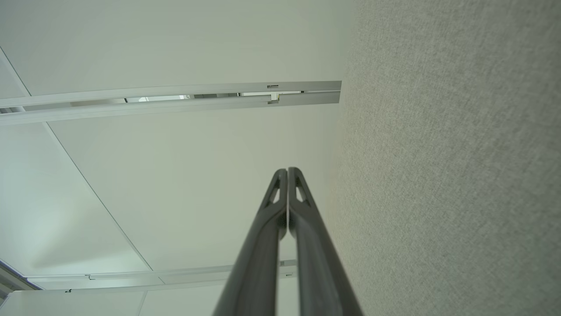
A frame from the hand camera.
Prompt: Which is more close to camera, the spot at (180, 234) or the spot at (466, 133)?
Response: The spot at (466, 133).

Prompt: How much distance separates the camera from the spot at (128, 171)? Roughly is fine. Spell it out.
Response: Thirty-four inches.

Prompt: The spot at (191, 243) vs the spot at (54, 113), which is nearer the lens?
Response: The spot at (54, 113).

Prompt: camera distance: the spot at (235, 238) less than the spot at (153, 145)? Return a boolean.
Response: False

